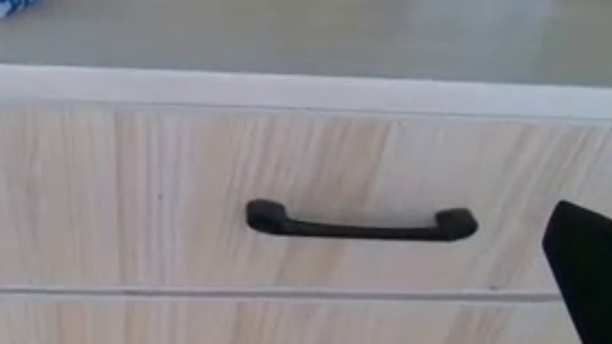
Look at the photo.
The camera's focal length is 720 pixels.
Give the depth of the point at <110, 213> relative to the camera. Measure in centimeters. 34.7 centimeters
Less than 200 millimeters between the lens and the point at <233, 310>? no
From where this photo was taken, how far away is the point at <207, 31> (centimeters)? 34.3 centimeters
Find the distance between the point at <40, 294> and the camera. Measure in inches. 14.7 inches
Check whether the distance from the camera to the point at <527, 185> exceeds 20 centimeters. yes
